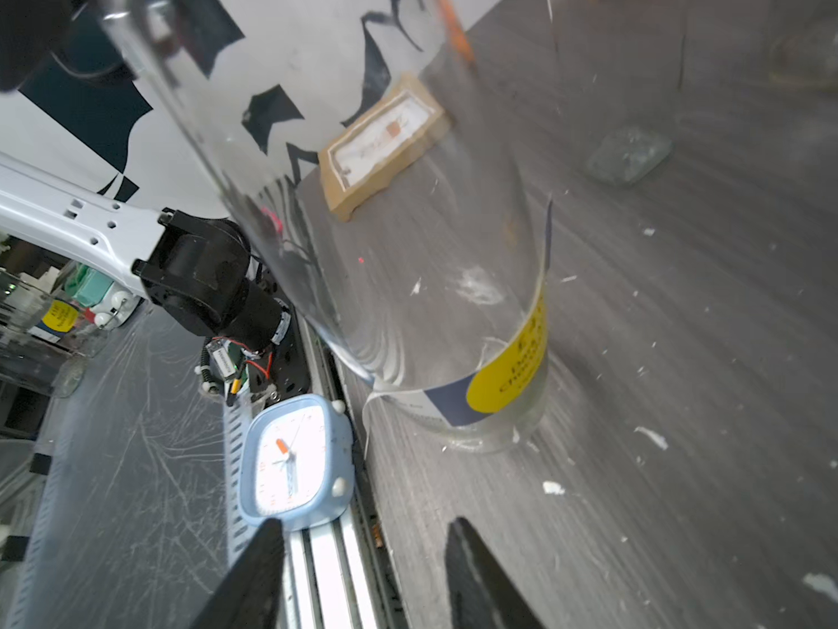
Q: How far in the gripper's pointing direction does the white scrap at (819, 581) lie beyond the fingertips (meters)? Use a full sentence.
A: Depth-wise, along the approach, the white scrap at (819, 581) lies in front of the fingers by 0.034 m.
Q: Is the target, the white scrap at (819, 581), left or right of where the fingers are? Use a full sentence.
A: Aligning the TCP with the white scrap at (819, 581) requires a shift to the right.
Q: In the wrist camera's image, what's the vertical gap between the white scrap at (819, 581) and the gripper's pointing direction (meters)? Use a full sentence.
A: Looking through the wrist camera, the vertical separation between the gripper's forward line and the white scrap at (819, 581) is 0.073 m down.
